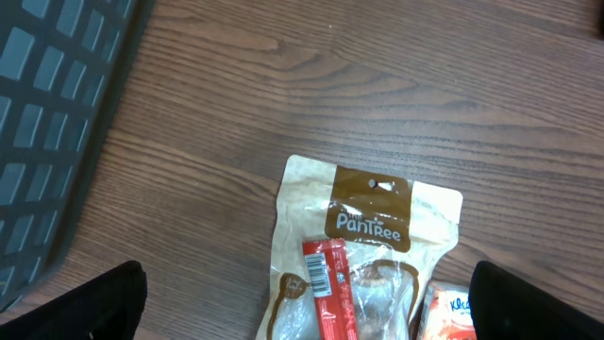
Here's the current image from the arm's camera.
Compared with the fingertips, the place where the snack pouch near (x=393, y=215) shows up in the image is higher.
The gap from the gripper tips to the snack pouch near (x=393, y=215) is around 7 in.
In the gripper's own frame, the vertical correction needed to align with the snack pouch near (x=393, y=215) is 3 in down.
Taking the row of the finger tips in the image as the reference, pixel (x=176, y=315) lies below it.
